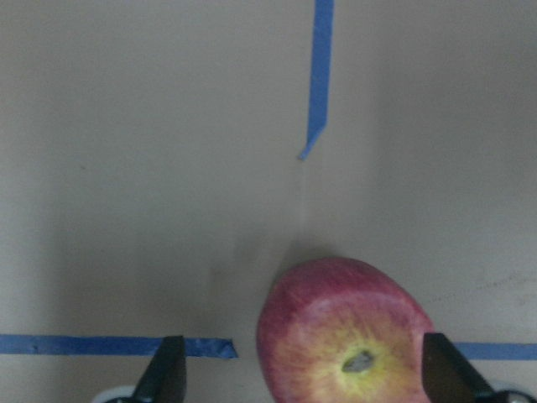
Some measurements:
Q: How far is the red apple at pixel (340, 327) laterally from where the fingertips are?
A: right by 15 mm
